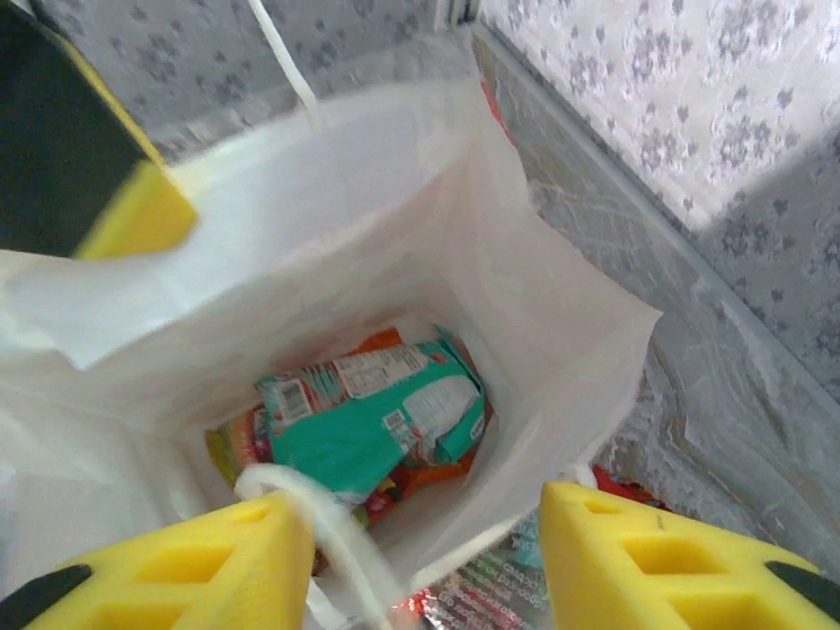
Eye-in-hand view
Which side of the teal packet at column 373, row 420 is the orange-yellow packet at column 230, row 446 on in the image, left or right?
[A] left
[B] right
A
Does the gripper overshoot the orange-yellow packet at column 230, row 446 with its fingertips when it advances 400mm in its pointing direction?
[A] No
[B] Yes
B
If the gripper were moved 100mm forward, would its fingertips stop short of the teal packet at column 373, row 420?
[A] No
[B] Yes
B
